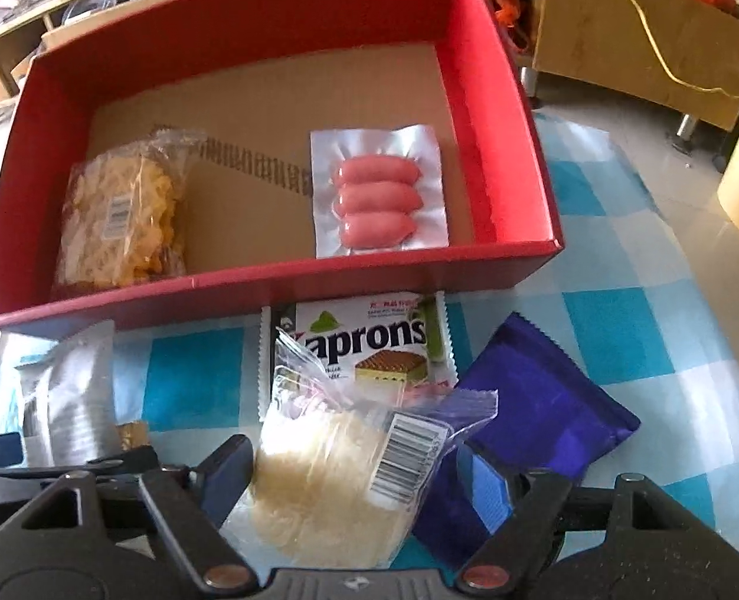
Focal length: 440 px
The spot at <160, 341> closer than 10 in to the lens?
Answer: Yes.
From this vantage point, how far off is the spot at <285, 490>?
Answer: The spot at <285, 490> sits about 4.5 in away.
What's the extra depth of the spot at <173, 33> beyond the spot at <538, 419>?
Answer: About 2.1 in further away.
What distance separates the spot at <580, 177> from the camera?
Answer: Somewhere near 10.7 in.
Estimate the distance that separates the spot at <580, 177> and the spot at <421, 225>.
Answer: approx 5.4 in
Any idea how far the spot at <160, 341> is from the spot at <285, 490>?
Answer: Estimated: 5.7 in.
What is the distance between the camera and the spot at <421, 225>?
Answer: The camera is 8.7 in from the spot at <421, 225>.
